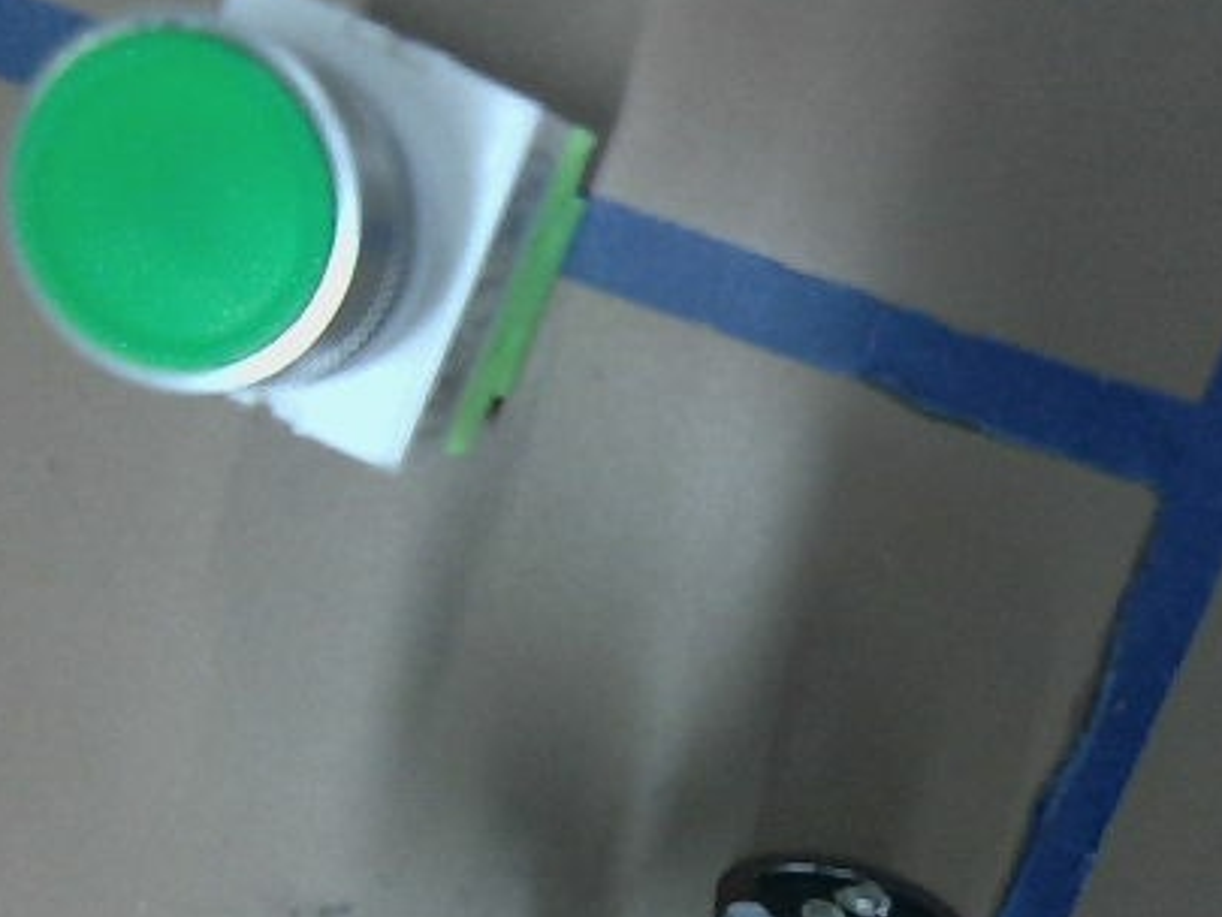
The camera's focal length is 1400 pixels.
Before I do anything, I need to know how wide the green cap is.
2.4 cm

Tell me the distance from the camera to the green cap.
10.1 cm

